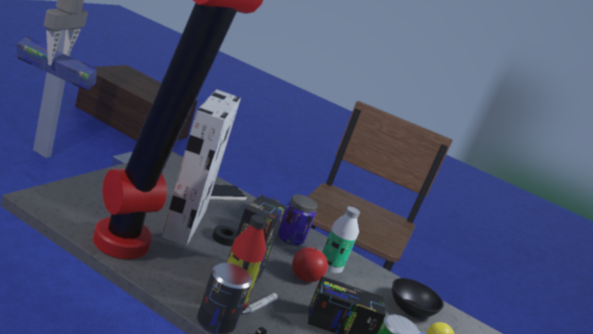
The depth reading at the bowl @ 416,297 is one hundred forty-three centimetres.
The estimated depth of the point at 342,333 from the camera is one hundred twenty centimetres.
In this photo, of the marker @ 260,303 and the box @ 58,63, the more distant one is the box.
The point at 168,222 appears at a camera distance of one hundred thirty centimetres.
